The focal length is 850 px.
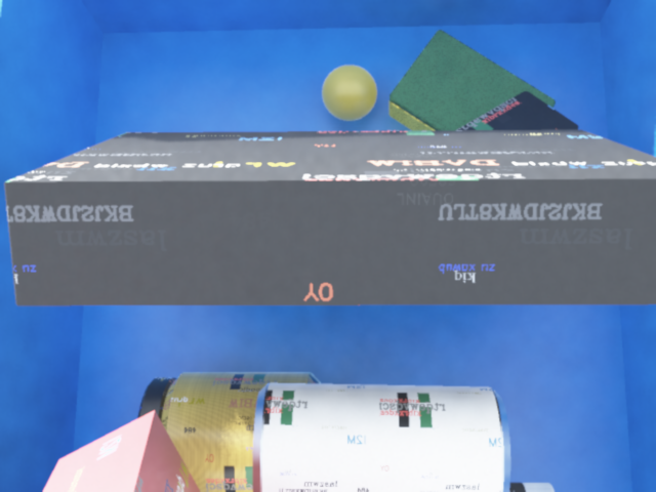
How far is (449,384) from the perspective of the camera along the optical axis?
582 mm

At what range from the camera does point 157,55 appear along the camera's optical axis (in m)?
0.65

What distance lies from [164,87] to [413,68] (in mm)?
190

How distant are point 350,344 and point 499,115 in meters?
0.19

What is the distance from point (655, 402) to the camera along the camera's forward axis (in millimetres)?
511

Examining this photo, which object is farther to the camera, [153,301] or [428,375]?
[428,375]

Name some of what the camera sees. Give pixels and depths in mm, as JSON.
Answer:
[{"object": "can", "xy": [380, 439], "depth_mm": 399}, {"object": "box", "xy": [337, 220], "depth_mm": 343}, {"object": "ball", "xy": [350, 92], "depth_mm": 593}]

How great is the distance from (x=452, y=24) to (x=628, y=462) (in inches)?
13.28

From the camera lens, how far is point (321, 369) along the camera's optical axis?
1.934ft

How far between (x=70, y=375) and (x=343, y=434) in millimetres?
259

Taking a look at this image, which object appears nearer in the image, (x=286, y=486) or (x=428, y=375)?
(x=286, y=486)

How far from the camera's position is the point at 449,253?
0.34 meters

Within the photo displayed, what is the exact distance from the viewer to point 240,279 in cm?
34.9

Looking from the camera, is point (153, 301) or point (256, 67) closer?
point (153, 301)

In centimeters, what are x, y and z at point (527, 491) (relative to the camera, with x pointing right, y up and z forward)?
(10.6, -13.1, 45.1)

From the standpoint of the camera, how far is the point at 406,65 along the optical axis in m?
0.64

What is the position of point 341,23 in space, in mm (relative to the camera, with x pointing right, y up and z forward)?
(10, 168, 638)

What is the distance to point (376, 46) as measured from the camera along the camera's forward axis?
0.64 m
